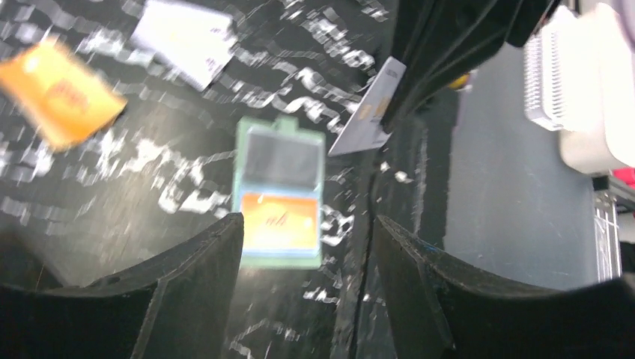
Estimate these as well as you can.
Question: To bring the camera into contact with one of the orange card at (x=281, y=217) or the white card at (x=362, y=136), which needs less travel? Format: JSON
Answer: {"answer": "the white card"}

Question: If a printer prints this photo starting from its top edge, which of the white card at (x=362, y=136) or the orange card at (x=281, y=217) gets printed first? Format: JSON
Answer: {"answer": "the white card"}

